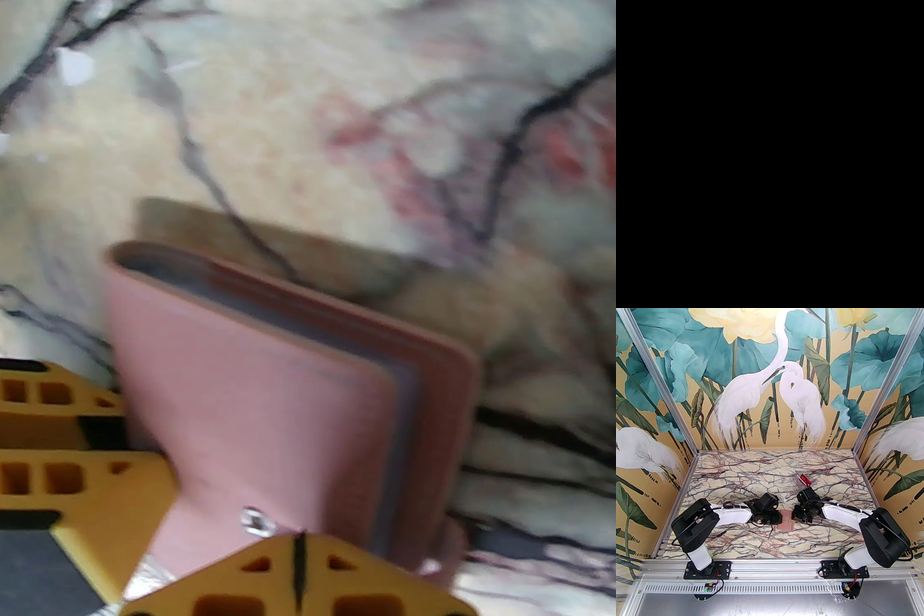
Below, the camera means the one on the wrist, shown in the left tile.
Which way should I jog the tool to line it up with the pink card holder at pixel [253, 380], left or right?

Left

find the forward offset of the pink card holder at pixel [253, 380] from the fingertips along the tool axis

1.7 cm

